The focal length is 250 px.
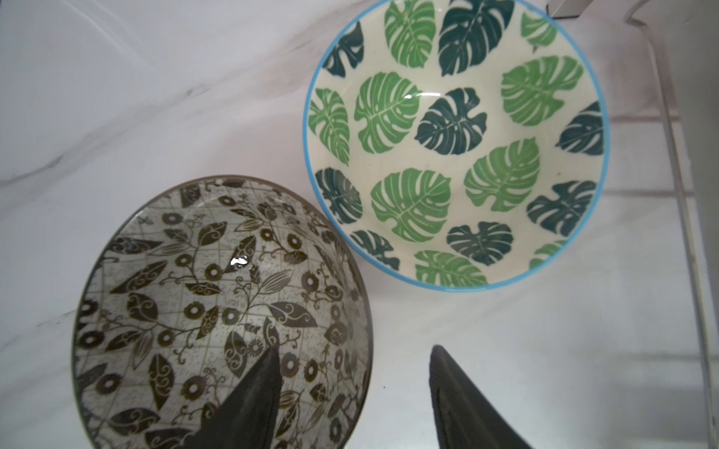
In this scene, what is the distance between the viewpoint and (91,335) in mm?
103

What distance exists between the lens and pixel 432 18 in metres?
0.117

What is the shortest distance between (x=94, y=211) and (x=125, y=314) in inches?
3.76

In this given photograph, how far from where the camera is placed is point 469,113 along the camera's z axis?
0.472 ft

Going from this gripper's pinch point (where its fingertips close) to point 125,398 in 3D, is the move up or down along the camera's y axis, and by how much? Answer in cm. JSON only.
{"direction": "down", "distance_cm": 2.0}

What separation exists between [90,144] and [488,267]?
9.87 inches

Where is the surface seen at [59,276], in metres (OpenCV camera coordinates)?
(-0.189, 0.034, 0.160)

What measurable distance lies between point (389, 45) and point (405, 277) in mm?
103

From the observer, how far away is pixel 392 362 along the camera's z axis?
145 millimetres

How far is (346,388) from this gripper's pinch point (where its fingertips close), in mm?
16

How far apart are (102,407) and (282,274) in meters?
0.084

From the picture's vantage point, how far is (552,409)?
5.37 inches

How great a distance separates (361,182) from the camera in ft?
0.463

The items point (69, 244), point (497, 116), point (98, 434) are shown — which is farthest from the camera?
point (69, 244)

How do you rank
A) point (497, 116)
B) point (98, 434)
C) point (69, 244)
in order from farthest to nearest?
point (69, 244) → point (497, 116) → point (98, 434)

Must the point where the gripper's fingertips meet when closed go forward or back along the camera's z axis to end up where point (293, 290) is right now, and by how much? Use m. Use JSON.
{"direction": "forward", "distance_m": 0.047}

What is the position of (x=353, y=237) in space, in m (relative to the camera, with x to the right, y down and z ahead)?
(-0.001, 0.007, 0.101)

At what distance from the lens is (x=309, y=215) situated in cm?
10.2

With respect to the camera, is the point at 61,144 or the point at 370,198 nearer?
the point at 370,198

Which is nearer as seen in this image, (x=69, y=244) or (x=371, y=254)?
(x=371, y=254)

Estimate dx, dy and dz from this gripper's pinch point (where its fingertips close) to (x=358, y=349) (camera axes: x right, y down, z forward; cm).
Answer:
(0.1, -0.2, 0.4)

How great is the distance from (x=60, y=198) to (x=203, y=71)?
0.403 feet

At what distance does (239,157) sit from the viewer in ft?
0.535

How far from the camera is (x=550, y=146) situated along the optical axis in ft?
0.378

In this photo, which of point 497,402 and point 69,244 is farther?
point 69,244

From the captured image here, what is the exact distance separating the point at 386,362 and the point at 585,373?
0.354 ft

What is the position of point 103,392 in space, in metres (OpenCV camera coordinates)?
(-0.102, 0.066, 0.102)
